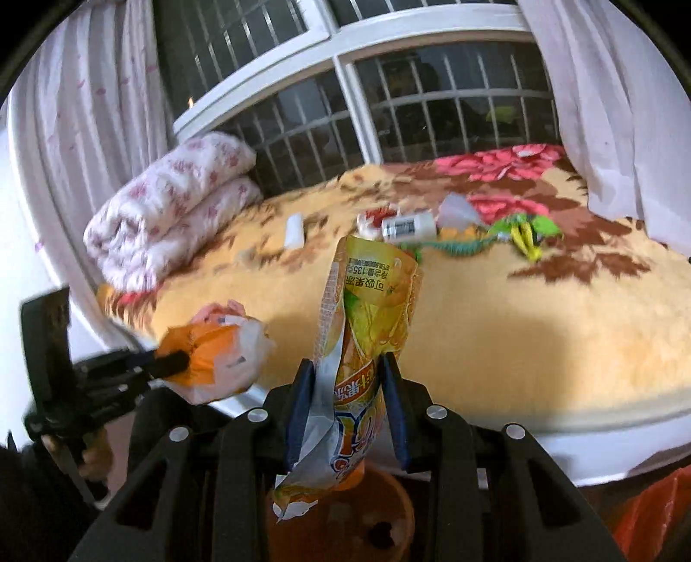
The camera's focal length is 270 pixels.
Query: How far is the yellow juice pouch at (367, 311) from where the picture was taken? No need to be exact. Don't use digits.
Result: Ten centimetres
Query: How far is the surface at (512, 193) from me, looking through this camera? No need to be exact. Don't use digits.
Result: Forty-three centimetres
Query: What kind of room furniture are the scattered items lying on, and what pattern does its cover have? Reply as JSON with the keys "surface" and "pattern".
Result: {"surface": "bed", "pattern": "floral"}
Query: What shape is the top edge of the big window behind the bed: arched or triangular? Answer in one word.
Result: Arched
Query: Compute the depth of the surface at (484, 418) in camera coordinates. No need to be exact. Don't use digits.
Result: Seventeen centimetres
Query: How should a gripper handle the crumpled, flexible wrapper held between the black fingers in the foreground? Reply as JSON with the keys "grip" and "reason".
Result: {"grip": "gentle but secure pinch", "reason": "the wrapper is thin and flexible, so it can crumple further or slip"}
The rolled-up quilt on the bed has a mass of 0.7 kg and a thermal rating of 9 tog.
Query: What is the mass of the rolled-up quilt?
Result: The rolled-up quilt has a mass of 0.7 kg.
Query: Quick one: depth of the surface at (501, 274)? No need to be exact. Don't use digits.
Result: Twenty-five centimetres
